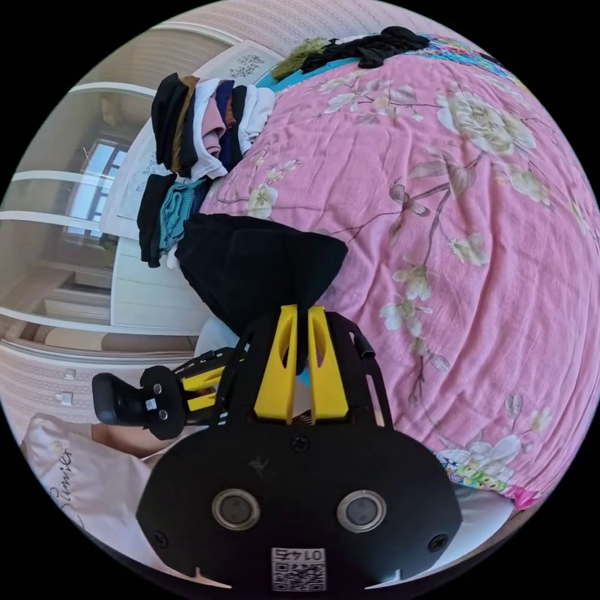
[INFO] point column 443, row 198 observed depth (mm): 112
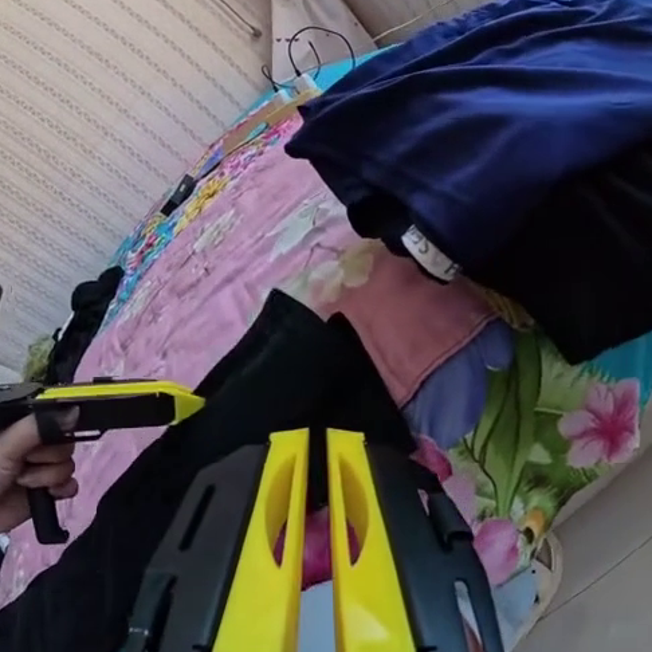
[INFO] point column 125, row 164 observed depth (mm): 1449
